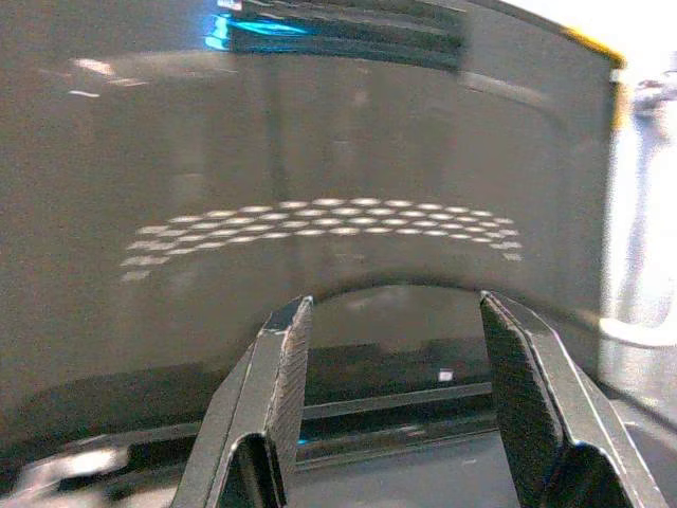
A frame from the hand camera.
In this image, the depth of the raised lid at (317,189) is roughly 285 millimetres.
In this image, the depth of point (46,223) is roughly 239 millimetres.
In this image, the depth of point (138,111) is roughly 246 millimetres.
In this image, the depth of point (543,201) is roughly 332 millimetres.
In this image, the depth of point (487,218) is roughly 322 millimetres.
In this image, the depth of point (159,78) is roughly 246 millimetres.
